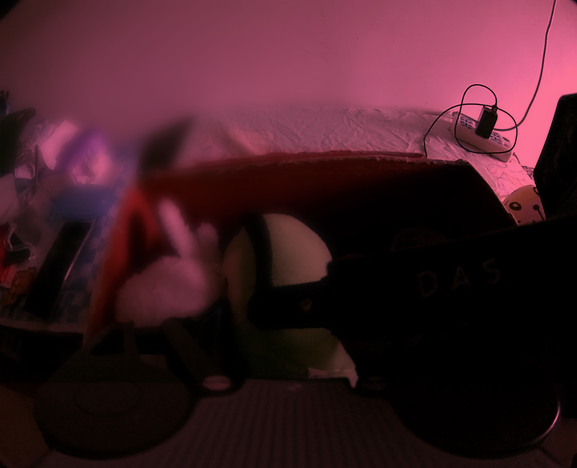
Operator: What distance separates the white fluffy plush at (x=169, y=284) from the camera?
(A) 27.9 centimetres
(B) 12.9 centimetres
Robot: (B)
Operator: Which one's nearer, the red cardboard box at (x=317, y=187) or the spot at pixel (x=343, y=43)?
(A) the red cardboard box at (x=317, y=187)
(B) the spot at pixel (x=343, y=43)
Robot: (A)
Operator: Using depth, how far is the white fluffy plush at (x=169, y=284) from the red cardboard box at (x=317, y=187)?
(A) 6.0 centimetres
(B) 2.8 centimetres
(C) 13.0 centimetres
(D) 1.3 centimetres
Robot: (C)
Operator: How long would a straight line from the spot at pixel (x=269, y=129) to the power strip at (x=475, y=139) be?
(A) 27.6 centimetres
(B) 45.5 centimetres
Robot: (B)
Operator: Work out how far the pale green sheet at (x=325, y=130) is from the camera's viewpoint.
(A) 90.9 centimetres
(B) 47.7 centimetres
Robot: (B)
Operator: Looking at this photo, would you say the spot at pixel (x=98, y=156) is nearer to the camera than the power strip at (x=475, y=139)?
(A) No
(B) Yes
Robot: (B)
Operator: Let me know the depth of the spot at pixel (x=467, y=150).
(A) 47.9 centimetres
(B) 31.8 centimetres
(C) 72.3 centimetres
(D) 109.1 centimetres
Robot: (A)
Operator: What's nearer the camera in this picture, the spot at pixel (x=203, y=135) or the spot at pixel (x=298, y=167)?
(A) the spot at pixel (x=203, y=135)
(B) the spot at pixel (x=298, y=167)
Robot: (B)
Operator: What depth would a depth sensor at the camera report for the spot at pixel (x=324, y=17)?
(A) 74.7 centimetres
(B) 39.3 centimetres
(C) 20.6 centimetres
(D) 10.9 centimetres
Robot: (B)
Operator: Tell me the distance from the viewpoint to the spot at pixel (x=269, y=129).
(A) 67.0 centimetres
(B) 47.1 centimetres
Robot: (B)
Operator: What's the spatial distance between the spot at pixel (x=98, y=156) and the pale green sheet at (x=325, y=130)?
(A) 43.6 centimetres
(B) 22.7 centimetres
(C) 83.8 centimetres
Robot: (A)
